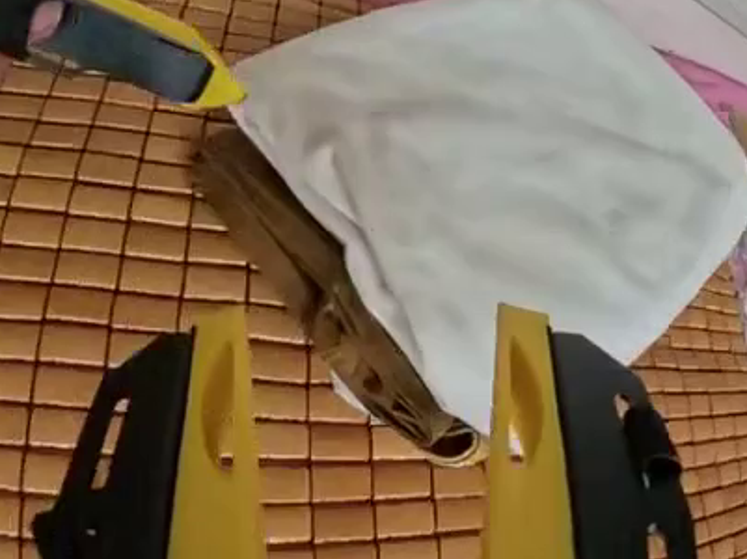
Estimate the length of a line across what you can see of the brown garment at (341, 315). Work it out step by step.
Actual size ≈ 27.1 cm
Edges: (207, 138), (455, 465)
Size in pixels = √((455 - 207)² + (465 - 138)²) = 410 px
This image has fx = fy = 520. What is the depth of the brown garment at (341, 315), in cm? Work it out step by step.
Depth = focal length × actual size / size in pixels = 520 × 27.1 / 410 = 34.4 cm
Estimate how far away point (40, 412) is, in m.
0.261
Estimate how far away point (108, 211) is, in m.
0.317
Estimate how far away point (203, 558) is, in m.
0.066
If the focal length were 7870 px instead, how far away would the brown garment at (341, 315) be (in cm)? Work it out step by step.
Depth = focal length × actual size / size in pixels = 7870 × 27.1 / 410 = 520.2 cm
